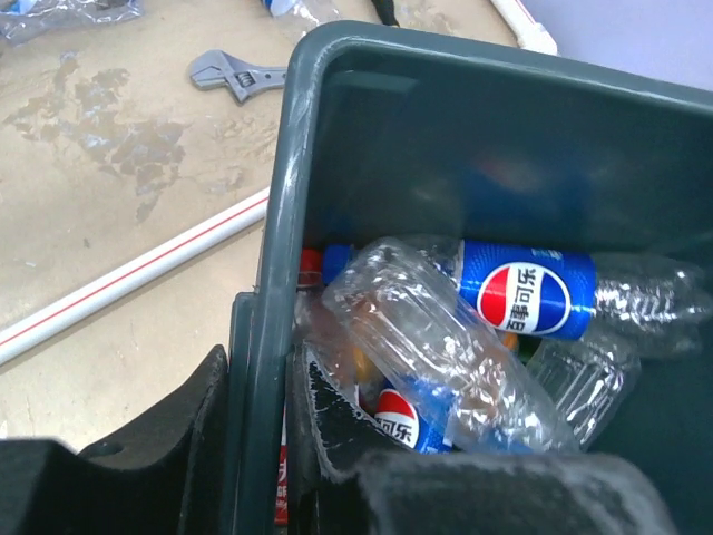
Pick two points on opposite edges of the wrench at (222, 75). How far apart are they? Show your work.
Actual size ~ 9.0 cm
Edge pixels: (191, 66), (271, 89)
Size in pixels = sqrt((271 - 191)**2 + (89 - 66)**2) = 83 px
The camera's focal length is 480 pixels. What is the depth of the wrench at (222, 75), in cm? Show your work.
Distance = focal length * actual size / size in pixels = 480 * 9.0 / 83 = 52.0 cm
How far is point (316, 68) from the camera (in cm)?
15.9
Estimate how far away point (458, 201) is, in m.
0.26
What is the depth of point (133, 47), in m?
0.52
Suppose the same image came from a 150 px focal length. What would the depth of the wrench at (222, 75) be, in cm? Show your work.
Distance = focal length * actual size / size in pixels = 150 * 9.0 / 83 = 16.3 cm
